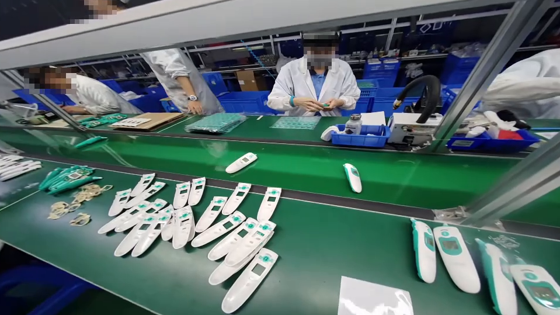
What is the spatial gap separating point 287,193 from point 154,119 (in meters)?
1.30

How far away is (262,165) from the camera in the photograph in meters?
1.00

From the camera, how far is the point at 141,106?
3617mm

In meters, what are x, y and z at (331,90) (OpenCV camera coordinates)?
(0.308, -0.522, 1.118)

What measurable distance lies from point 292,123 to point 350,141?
0.40 metres

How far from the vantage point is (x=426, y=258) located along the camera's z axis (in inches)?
11.76

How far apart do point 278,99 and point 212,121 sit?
410mm

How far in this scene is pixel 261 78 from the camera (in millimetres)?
3362

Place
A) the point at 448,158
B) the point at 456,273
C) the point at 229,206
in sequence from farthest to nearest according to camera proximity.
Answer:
1. the point at 448,158
2. the point at 229,206
3. the point at 456,273

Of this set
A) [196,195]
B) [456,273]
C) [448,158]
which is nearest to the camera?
[456,273]

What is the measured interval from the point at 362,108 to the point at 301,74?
0.97 metres

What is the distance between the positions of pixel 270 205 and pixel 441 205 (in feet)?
2.82

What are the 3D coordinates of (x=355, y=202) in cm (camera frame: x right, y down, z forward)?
(19.2, 15.4, 44.6)

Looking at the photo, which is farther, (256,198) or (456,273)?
(256,198)

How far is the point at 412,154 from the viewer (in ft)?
2.23

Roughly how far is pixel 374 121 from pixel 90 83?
6.937ft

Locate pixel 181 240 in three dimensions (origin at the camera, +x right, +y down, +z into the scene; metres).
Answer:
(-0.228, 0.260, 0.415)

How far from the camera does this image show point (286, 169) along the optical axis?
3.024 ft

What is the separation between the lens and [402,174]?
757 millimetres

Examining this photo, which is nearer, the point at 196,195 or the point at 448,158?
the point at 196,195

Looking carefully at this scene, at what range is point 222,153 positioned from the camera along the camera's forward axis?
192.9 centimetres

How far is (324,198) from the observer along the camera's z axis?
0.47m

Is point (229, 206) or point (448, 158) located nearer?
point (229, 206)
